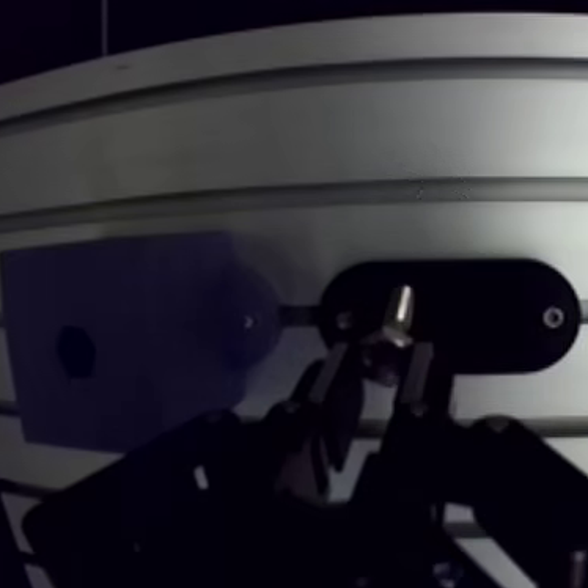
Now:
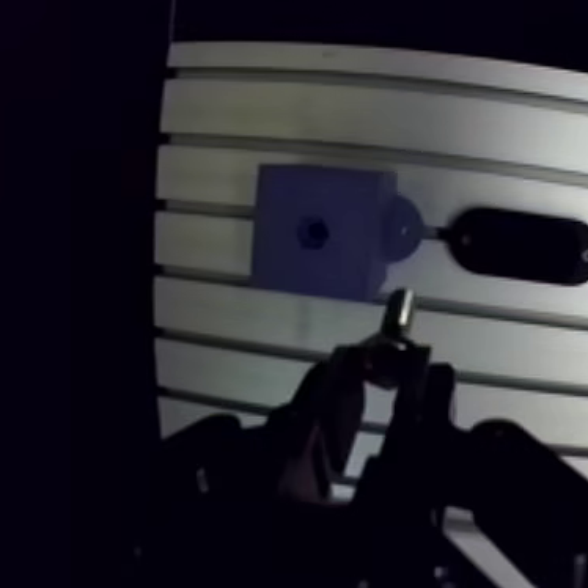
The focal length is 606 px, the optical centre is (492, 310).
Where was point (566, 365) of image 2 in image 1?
hidden
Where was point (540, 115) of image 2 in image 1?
[441, 94]
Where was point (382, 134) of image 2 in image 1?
[204, 171]
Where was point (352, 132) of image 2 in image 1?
[164, 177]
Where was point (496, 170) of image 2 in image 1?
[390, 197]
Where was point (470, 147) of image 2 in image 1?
[336, 165]
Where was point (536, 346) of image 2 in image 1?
hidden
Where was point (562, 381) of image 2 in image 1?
hidden
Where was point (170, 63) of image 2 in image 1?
out of view
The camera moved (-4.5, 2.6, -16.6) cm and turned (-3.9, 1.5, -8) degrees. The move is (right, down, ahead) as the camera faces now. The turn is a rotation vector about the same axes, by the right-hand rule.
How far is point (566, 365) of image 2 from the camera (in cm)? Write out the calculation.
In image 1: hidden, so can't triangulate
Estimated depth: about 43.2 cm
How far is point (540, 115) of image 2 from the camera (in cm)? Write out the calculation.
In image 1: (441, 94)
Lens distortion: too large to triangulate
Estimated depth: about 39.1 cm
